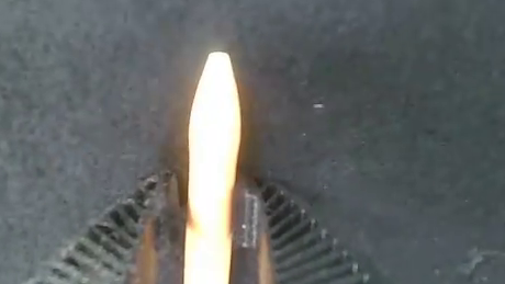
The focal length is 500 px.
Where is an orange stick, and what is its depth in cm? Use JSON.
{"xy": [212, 128], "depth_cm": 10.9}
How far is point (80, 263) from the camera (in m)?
0.095
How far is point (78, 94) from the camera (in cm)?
10.9
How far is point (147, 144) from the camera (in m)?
0.114
